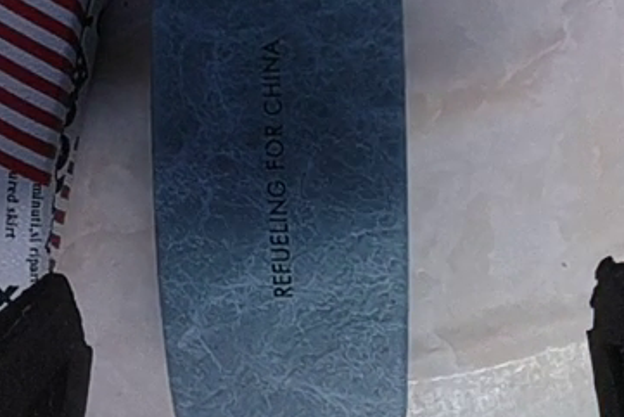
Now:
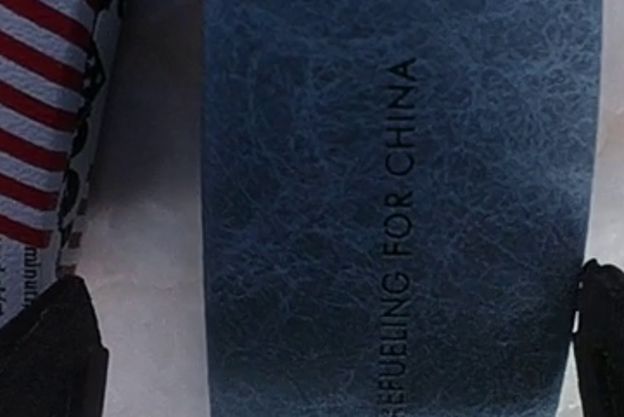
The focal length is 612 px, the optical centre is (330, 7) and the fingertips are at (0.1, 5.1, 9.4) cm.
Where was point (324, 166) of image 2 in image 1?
[225, 110]
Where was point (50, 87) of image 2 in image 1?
[55, 72]
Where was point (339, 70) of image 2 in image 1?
[233, 49]
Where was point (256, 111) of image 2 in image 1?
[184, 77]
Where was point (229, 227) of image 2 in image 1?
[168, 153]
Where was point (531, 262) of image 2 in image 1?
[366, 173]
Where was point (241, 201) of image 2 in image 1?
[175, 135]
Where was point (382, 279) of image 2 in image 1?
[267, 186]
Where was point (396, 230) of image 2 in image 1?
[274, 151]
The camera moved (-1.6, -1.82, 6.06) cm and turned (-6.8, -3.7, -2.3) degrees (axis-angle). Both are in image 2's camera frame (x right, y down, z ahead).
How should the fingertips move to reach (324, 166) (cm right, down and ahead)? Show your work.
Same point in image 1: (225, 110)
Lens distortion: small
With the camera's turn undone = (225, 110) rotated by (6.8, 3.7, 2.3) degrees = (264, 32)
Shift in y = 32 - 166 = -134 px
Pixels from centre = 32 - 7 = 25 px
Depth = (focal length · move down - pixels from centre · move ahead) / shift = (612 · (-1.82) - 25 · 6.06) / (-134) = (-1113.84 - 151.5) / (-134) = -1265.34 / (-134) = 9.4 cm
Right of the camera = (x - centre x) · depth / focal length = (324 - 330) · 9.4 / 612 = -0.1 cm
Down from the camera = (y - centre y) · depth / focal length = (166 - 7) · 9.4 / 612 = 2.4 cm
Offset = (right, down, depth) - fingertips = (-0.1, 2.4, 9.4) - (0.1, 5.1, 9.4) = (-0.2, -2.7, 0.0) cm
Would closing now pinch that exact spot? no
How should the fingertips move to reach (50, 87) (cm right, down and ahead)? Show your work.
Same point in image 1: (55, 72)
Lens distortion: noticeable, but triangulation still works here
With the camera's turn undone = (55, 72) rotated by (6.8, 3.7, 2.3) degrees = (101, -12)
Shift in y = -12 - 87 = -99 px
Pixels from centre = -12 - 7 = -19 px
Depth = (focal length · move down - pixels from centre · move ahead) / shift = (612 · (-1.82) - (-19) · 6.06) / (-99) = (-1113.84 - (-115.14)) / (-99) = -998.7 / (-99) = 10.1 cm
Right of the camera ≈ -5.0 cm
Down from the camera ≈ 1.4 cm
Offset = (right, down, depth) - fingertips = (-5.0, 1.4, 10.1) - (0.1, 5.1, 9.4) = (-5.1, -3.7, 0.7) cm
Would closing now pinch that exact spot? no
